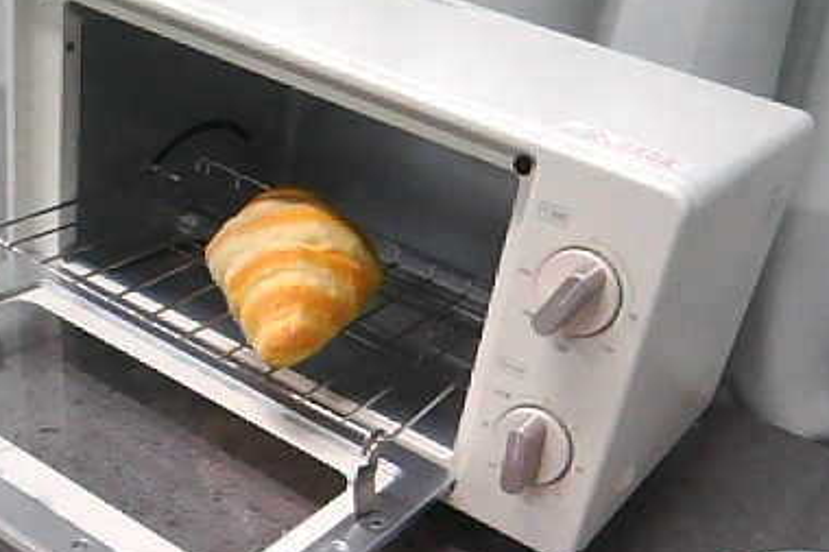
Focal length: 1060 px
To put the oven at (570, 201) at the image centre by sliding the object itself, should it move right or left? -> left
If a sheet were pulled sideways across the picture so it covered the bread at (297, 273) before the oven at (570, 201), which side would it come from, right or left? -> left
